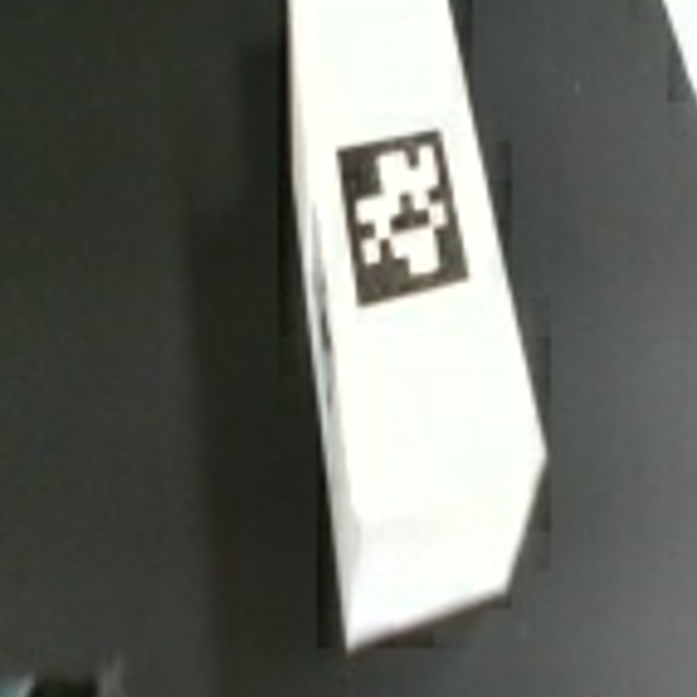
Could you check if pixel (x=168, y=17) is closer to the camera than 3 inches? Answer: no
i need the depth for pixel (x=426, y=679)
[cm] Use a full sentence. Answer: From the lens, pixel (x=426, y=679) is about 14.0 centimetres away.
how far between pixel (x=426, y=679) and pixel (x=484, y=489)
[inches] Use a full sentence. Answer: From pixel (x=426, y=679) to pixel (x=484, y=489) it is 1.2 inches.
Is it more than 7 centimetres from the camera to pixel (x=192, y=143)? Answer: yes
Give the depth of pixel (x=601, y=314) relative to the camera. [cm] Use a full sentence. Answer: Relative to the camera, pixel (x=601, y=314) sits at a depth of 16.6 centimetres.
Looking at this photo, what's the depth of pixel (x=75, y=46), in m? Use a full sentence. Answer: From the lens, pixel (x=75, y=46) is about 0.185 metres away.
